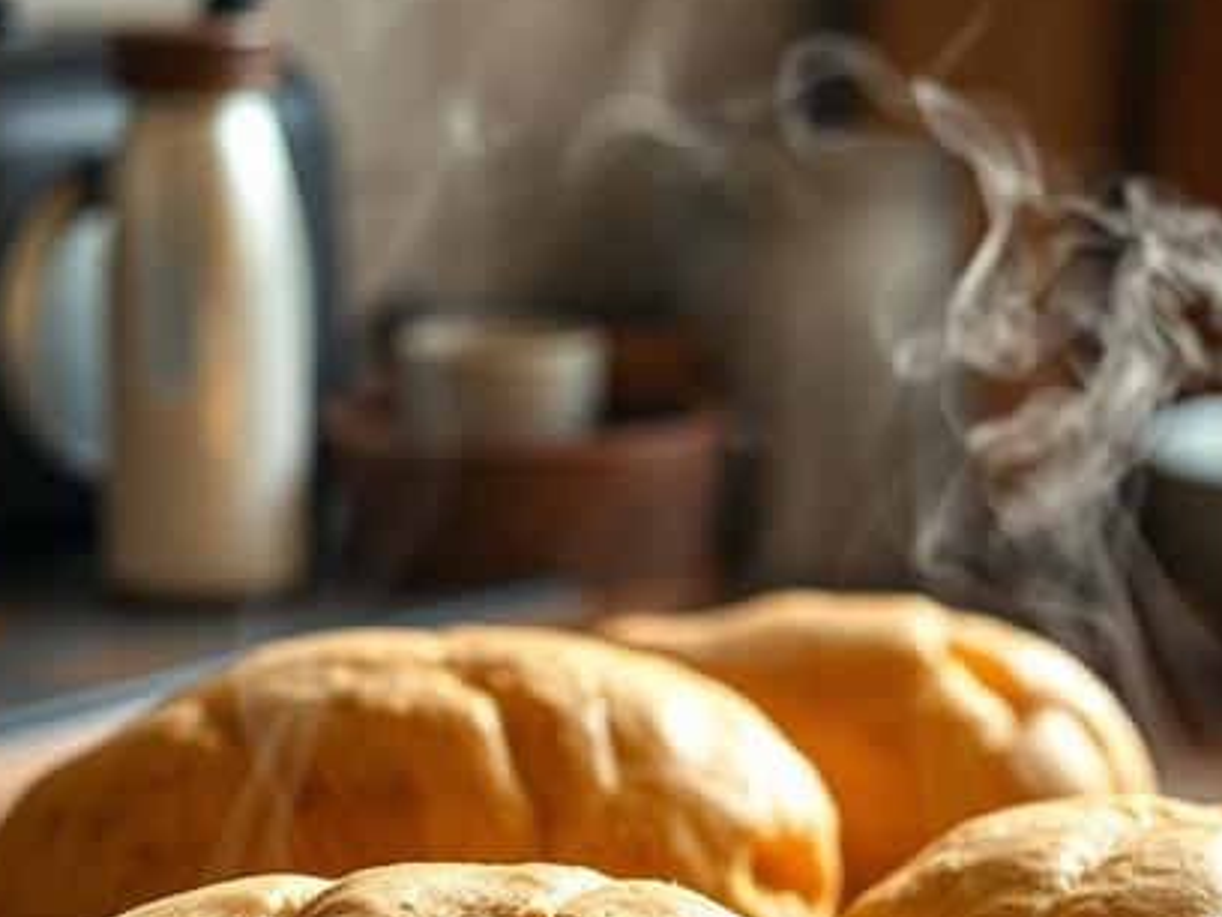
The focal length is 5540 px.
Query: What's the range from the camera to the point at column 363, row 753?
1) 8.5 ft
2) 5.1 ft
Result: 2)
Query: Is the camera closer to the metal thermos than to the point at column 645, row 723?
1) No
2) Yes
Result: 1)
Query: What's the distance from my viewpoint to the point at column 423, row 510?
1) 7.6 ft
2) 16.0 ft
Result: 1)
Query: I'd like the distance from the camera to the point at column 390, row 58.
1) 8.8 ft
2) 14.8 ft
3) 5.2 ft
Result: 1)
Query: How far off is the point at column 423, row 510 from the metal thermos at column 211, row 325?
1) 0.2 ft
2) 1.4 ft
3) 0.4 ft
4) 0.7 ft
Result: 3)
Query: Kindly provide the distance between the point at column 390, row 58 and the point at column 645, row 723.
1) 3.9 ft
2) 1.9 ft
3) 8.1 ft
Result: 1)
